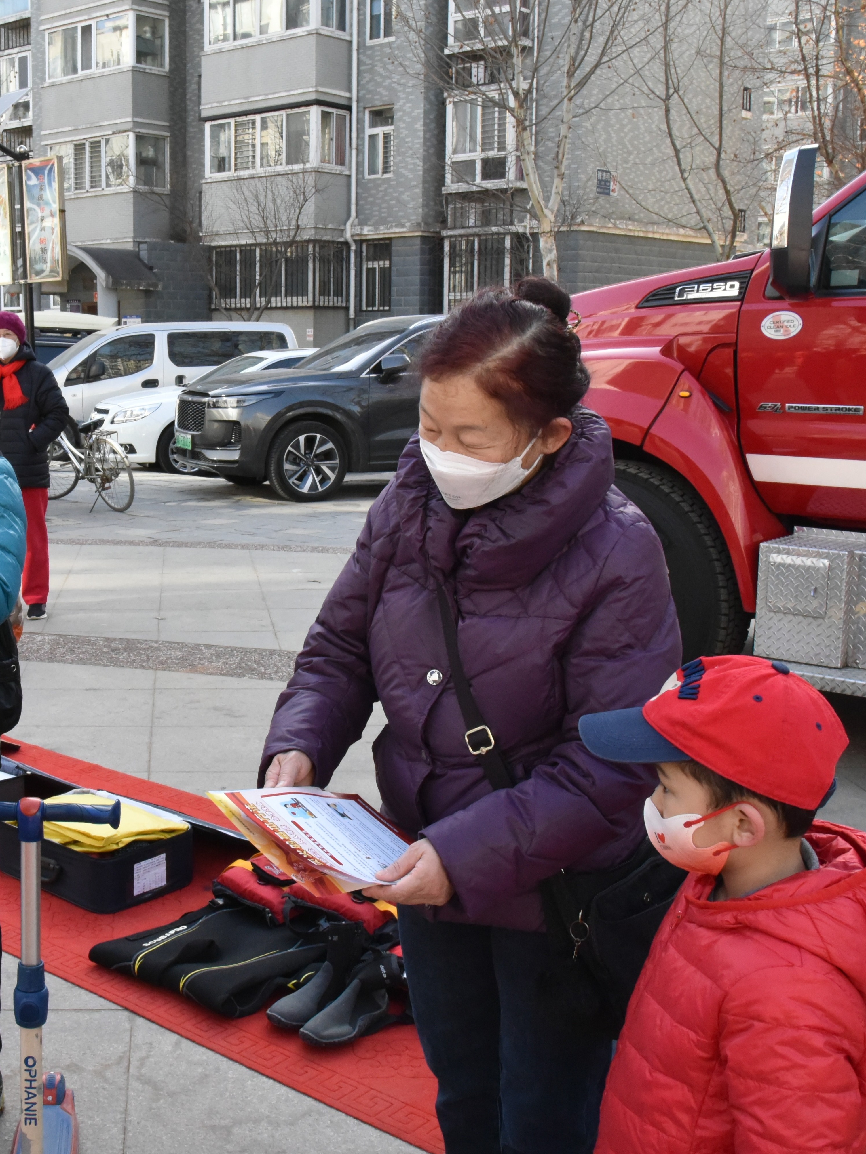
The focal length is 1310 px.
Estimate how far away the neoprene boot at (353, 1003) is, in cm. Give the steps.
Edges: (396, 955), (317, 1045)
True size ≈ 33.2 cm
Apparent size = √((396 − 317)² + (1045 − 955)²) = 120 px
Depth = focal length × true size / apparent size = 1310 × 33.2 / 120 = 362.4 cm
